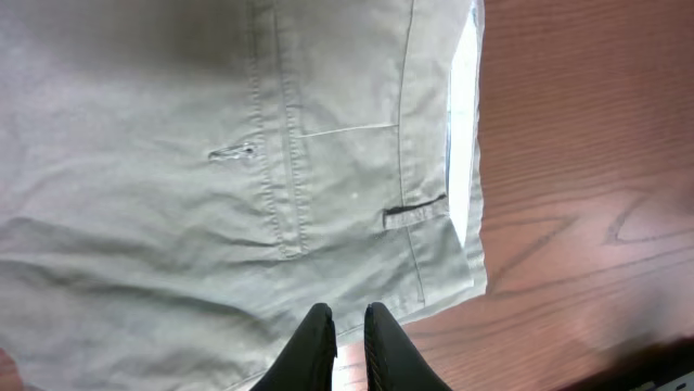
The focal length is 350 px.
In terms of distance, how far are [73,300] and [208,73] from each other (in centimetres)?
15.5

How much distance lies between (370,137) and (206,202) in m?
0.111

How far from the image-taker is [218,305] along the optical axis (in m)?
0.230

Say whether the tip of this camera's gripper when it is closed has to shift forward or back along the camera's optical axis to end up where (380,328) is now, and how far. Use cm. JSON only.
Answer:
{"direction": "back", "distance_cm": 1.7}

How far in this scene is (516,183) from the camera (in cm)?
28.0

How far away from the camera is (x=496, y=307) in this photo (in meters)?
0.306

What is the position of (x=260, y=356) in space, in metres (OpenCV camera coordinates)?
(-0.060, 0.109, 0.238)

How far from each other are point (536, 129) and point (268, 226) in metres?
0.216

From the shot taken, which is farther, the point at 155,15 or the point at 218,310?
the point at 218,310

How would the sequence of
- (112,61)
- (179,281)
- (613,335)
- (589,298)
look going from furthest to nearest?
1. (613,335)
2. (589,298)
3. (179,281)
4. (112,61)

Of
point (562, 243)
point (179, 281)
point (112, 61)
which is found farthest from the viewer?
point (562, 243)

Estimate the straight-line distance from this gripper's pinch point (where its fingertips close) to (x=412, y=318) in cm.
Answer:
17.8

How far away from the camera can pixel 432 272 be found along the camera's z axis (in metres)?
0.243

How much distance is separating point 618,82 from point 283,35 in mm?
273

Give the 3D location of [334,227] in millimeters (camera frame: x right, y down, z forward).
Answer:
(-10, 21, 241)

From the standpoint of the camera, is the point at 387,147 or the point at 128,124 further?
the point at 387,147

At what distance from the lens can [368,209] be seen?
242 millimetres

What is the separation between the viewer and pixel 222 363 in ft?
0.767

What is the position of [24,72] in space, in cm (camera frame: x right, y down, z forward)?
(-16.1, -6.1, 17.2)

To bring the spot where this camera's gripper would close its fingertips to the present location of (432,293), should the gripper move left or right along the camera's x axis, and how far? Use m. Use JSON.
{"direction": "right", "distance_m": 0.059}

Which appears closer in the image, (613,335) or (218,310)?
(218,310)

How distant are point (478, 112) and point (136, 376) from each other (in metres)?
0.293

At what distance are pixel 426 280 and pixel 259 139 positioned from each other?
0.145 meters

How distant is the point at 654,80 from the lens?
0.976 feet

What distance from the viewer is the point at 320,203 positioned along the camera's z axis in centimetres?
23.5

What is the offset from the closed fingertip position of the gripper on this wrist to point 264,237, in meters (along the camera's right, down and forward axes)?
(-0.055, -0.007, 0.134)

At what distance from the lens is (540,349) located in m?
0.335
